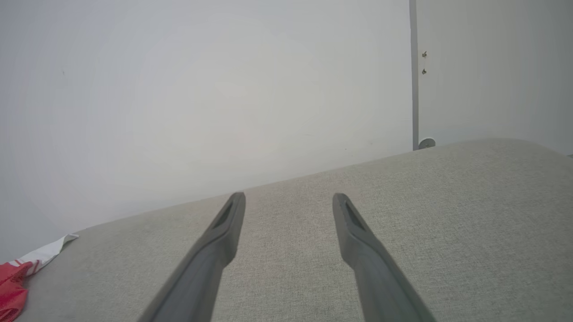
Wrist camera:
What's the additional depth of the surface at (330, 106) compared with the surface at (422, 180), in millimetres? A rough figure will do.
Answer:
206
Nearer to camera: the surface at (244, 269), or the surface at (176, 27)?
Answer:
surface at (244, 269)
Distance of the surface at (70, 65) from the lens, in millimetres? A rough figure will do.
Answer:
499
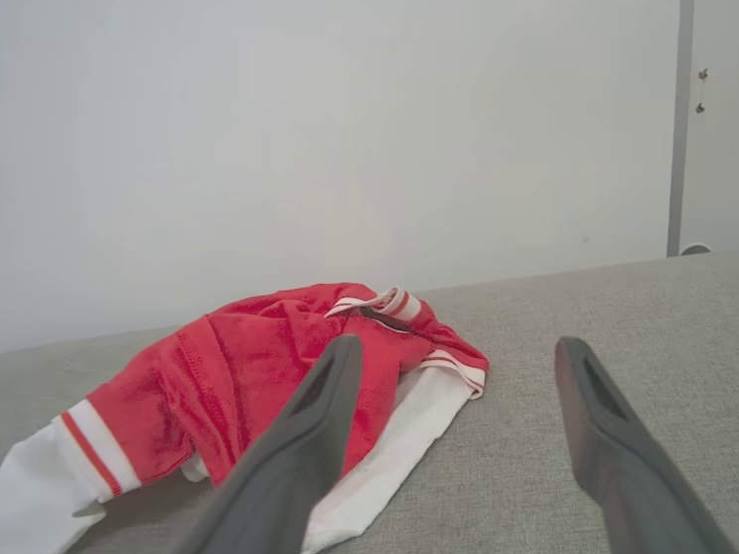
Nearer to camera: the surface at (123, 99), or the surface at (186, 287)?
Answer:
surface at (123, 99)
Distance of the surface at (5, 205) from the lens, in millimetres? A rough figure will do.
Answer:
662
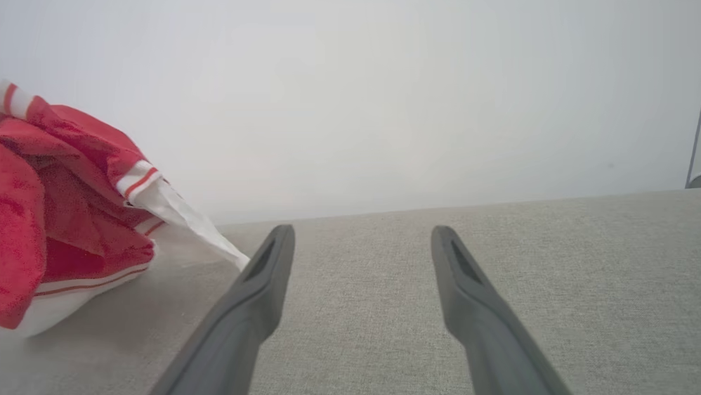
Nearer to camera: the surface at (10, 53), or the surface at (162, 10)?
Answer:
surface at (162, 10)
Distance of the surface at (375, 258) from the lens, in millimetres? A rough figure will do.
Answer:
338
